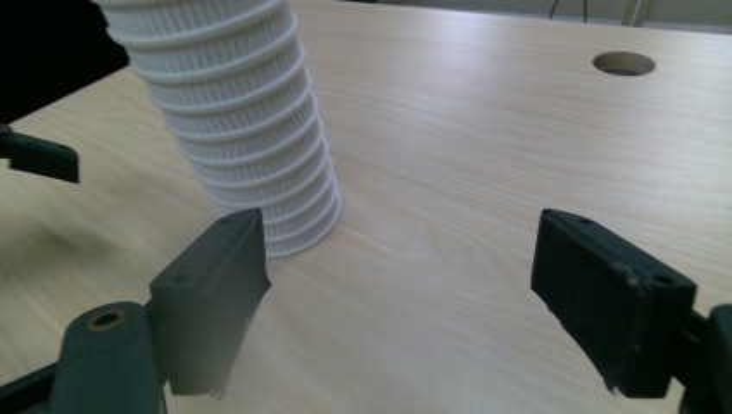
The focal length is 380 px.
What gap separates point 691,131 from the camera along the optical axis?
0.264m

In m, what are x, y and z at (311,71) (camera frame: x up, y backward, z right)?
(0.149, -0.408, -0.058)

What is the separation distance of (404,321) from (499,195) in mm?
109

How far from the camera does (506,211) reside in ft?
0.774

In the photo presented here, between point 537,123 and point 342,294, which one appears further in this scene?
point 537,123

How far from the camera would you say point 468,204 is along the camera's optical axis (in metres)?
0.244

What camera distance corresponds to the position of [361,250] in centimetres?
23.0

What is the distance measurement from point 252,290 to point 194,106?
0.352 ft

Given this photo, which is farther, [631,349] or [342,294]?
[342,294]

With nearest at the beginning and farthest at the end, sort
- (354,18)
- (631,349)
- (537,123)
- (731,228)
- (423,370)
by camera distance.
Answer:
(631,349)
(423,370)
(731,228)
(537,123)
(354,18)

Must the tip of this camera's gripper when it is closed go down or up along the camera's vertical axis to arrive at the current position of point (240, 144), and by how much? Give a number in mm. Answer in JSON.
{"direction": "up", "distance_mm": 38}

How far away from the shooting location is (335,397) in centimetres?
17.3

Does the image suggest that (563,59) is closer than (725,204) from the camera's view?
No

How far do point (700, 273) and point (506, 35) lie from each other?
12.29 inches

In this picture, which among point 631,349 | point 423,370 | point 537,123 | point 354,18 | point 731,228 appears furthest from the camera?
point 354,18

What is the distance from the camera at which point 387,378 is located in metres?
0.176

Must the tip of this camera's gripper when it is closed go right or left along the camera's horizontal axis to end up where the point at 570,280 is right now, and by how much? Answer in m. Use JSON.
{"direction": "right", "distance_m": 0.037}

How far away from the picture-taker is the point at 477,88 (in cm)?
34.0

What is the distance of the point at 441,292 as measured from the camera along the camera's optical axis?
203 millimetres

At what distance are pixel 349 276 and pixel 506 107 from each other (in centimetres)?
20.3

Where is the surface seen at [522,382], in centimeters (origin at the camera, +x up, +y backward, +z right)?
(-7.8, -16.7, 7.1)

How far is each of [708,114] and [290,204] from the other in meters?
0.308

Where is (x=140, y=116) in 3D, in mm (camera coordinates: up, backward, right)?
(97, -392, -236)

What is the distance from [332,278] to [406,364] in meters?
0.065

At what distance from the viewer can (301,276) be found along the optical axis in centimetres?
22.2

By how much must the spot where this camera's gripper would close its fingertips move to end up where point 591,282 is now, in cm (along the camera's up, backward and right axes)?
(-0.7, 3.5, 3.8)

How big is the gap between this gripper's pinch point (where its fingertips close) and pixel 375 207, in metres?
0.142
